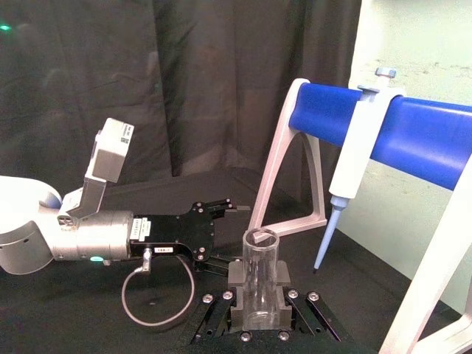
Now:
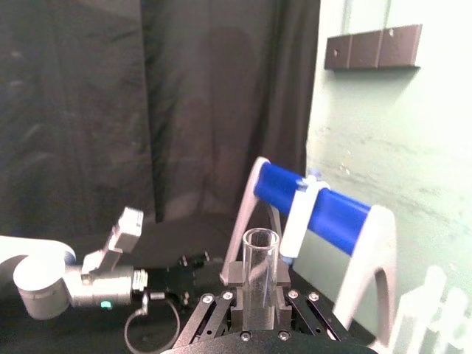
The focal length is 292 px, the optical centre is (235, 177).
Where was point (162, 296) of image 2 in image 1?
[170, 249]
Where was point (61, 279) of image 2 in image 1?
[32, 222]
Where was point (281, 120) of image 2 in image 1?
[318, 53]
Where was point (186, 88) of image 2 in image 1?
[202, 12]
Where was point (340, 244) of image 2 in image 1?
[428, 174]
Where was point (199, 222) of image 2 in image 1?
[221, 176]
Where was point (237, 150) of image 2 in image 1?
[265, 92]
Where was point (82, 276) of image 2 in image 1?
[60, 219]
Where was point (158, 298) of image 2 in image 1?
[165, 252]
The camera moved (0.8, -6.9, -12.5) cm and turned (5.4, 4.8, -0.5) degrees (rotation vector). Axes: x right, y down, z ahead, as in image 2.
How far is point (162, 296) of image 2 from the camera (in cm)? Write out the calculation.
Match in image 1: (170, 249)
Lens distortion: small
Without the rotation = (170, 249) rotated by (-5.4, -4.8, 0.5) degrees = (141, 280)
Shift in x = 141 − 162 = -21 px
Pixels from centre = 141 − 235 = -94 px
Depth = (focal length × move right − pixels from centre × move ahead) / shift = (292 × 0.8 − (-94) × (-12.5)) / (-21) = (233.6 − 1175) / (-21) = -941.4 / (-21) = 44.8 cm
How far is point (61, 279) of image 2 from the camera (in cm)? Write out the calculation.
Match in image 1: (32, 222)
Lens distortion: small
Without the rotation = (32, 222) rotated by (-5.4, -4.8, 0.5) degrees = (-12, 253)
Shift in x = -12 − 61 = -73 px
Pixels from centre = -12 − 235 = -247 px
Depth = (focal length × move right − pixels from centre × move ahead) / shift = (292 × 0.8 − (-247) × (-12.5)) / (-73) = (233.6 − 3087.5) / (-73) = -2853.9 / (-73) = 39.1 cm
